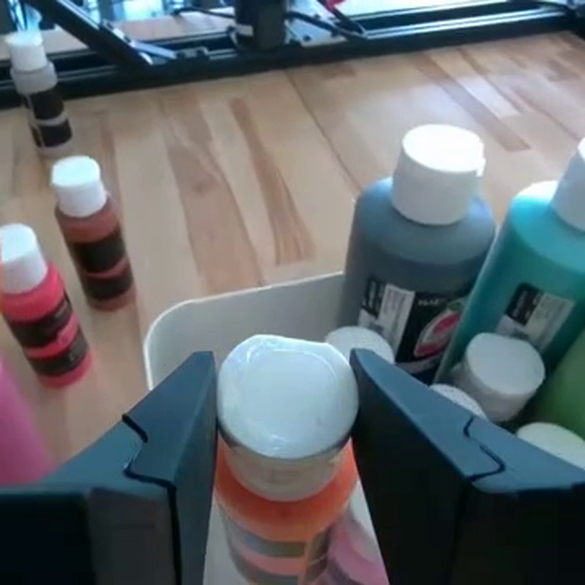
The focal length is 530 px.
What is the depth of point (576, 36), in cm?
60.3
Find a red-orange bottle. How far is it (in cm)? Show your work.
Location: (85, 212)
Opposite edges: (65, 243), (118, 223)
Apparent span = √((118 − 65)² + (243 − 223)²) = 57 px
True span ≈ 3.2 cm
Distance from the camera = focal length × true span ÷ apparent span = 530 × 3.2 ÷ 57 = 29.8 cm
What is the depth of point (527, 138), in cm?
46.5
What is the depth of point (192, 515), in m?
0.07
